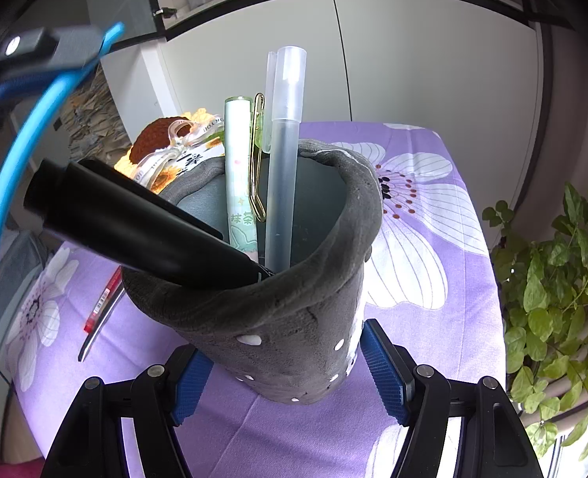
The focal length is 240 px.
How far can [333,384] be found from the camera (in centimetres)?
9.1

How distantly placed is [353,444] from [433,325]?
0.078 m

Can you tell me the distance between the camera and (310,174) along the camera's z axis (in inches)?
2.96

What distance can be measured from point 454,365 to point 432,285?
0.054m

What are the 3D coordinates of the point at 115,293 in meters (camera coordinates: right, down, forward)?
(-0.160, 0.045, 0.172)

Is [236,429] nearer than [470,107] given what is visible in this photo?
Yes

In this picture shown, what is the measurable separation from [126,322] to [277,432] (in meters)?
0.142

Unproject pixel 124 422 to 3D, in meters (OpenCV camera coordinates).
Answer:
(-0.108, 0.113, 0.092)

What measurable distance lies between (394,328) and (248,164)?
0.112 meters

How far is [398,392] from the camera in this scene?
6.3cm

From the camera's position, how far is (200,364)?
8.1cm

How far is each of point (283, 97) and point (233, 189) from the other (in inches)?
1.33

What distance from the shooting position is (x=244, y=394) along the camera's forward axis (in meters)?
0.106

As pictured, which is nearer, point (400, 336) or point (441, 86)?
point (400, 336)

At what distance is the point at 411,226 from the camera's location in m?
0.176

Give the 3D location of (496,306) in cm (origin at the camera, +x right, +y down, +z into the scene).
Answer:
(13.0, 4.0, 11.1)

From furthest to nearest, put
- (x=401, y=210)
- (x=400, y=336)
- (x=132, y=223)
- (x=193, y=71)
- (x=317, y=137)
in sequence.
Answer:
(x=193, y=71), (x=317, y=137), (x=401, y=210), (x=400, y=336), (x=132, y=223)

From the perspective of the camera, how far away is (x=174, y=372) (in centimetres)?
6.8

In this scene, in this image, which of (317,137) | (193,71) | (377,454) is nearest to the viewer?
(377,454)

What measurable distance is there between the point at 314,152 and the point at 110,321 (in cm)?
20.4

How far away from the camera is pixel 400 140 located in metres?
0.297

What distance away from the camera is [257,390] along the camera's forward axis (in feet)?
0.296

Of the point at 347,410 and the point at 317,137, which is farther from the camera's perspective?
the point at 317,137
